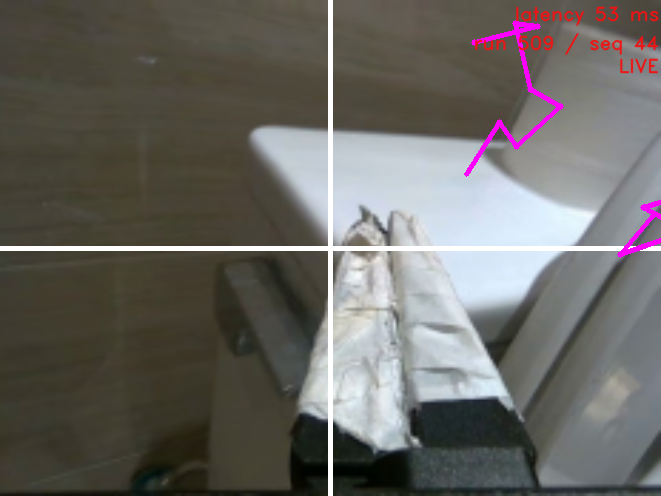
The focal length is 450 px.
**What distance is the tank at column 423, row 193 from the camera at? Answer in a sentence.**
In this image, the depth of the tank at column 423, row 193 is roughly 23.7 cm.

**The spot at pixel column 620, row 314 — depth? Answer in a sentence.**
The spot at pixel column 620, row 314 sits 14.4 cm from the camera.

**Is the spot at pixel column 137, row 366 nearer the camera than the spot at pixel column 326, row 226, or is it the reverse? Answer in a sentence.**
From the camera's viewpoint, the closer of the spot at pixel column 137, row 366 and the spot at pixel column 326, row 226 is the spot at pixel column 326, row 226.

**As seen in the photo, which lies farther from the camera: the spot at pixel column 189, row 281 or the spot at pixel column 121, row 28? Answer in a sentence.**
Of the spot at pixel column 189, row 281 and the spot at pixel column 121, row 28, the more distant from the viewpoint is the spot at pixel column 189, row 281.

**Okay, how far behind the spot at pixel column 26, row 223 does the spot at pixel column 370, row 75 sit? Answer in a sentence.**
Relative to the spot at pixel column 26, row 223, the spot at pixel column 370, row 75 is further back by 7.5 cm.

